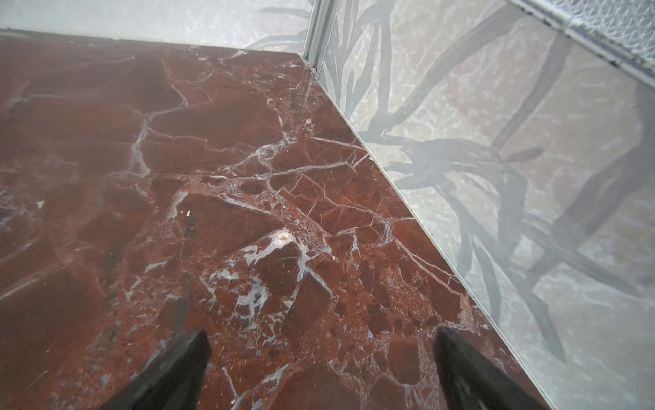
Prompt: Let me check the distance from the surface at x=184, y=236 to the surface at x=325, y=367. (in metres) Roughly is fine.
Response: About 0.15m.

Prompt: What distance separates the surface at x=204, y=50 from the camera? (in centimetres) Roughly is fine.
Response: About 35cm.

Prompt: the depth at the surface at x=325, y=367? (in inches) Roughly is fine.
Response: About 7in.

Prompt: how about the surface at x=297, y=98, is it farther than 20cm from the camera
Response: Yes.

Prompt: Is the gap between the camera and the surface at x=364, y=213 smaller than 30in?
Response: Yes.

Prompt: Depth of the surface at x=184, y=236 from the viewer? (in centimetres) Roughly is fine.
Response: About 20cm.

